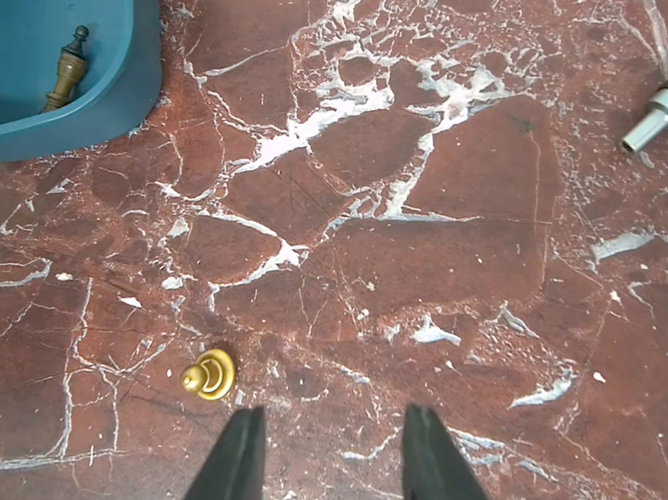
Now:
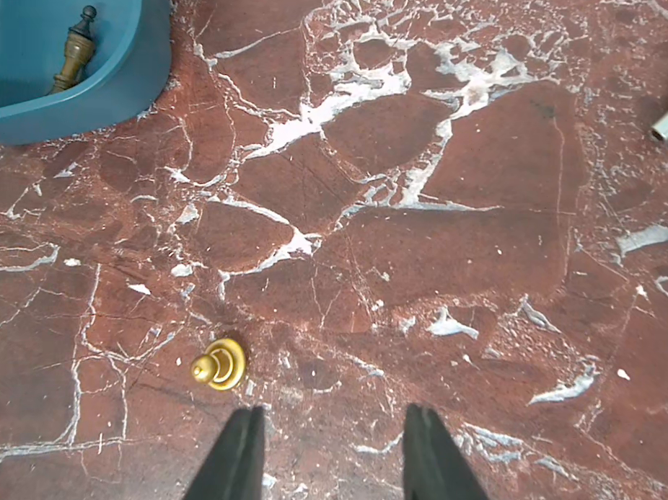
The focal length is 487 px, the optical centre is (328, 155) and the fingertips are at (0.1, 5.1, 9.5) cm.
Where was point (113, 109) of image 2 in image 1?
[105, 126]
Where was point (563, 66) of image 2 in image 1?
[539, 82]
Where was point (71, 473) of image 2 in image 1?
[63, 486]
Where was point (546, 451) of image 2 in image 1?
[526, 453]
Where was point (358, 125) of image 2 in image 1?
[344, 140]
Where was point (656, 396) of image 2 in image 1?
[630, 398]
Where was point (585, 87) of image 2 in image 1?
[559, 101]
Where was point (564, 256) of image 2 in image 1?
[541, 264]
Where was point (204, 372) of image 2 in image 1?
[194, 382]
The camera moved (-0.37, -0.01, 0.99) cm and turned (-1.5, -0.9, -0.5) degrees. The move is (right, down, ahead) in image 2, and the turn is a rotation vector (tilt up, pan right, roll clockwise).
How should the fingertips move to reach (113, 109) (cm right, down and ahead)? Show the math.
Same point in image 1: (105, 126)
Lens distortion: small
Without the rotation = (105, 126) rotated by (1.5, 0.9, 0.5) degrees = (114, 112)
Parallax in y = 112 - 109 = 3 px, too small to triangulate
Depth by eye ≈ 29.5 cm
Right of the camera ≈ -13.0 cm
Down from the camera ≈ -2.6 cm
From the fingertips = (right, down, depth) - fingertips = (-13.0, -2.6, 29.5) - (0.1, 5.1, 9.5) = (-13.1, -7.7, 20.0) cm
Between the fingers? no
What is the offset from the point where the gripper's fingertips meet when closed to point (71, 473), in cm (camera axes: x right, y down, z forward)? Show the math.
Same point in image 1: (63, 486)
Lens distortion: small, but non-square pixels can throw off triangulation
Depth by eye ≈ 27.0 cm
Right of the camera ≈ -14.2 cm
Down from the camera ≈ 16.5 cm
From the fingertips = (right, down, depth) - fingertips = (-14.2, 16.5, 27.0) - (0.1, 5.1, 9.5) = (-14.3, 11.4, 17.5) cm
Between the fingers? no
